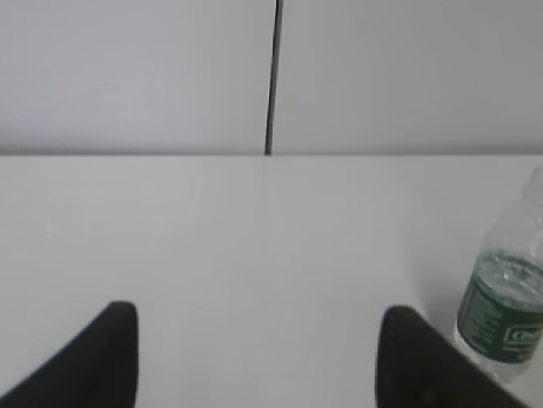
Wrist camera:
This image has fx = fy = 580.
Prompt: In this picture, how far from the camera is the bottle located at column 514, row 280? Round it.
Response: 42 centimetres

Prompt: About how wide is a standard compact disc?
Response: A standard compact disc is about 12 centimetres across.

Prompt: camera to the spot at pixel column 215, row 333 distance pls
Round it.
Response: 48 centimetres

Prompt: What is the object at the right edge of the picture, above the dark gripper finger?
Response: It is a clear bottle with a green label.

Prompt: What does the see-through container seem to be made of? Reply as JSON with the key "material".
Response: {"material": "clear plastic"}

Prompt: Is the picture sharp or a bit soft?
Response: A bit soft

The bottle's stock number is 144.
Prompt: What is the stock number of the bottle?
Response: It is 144.

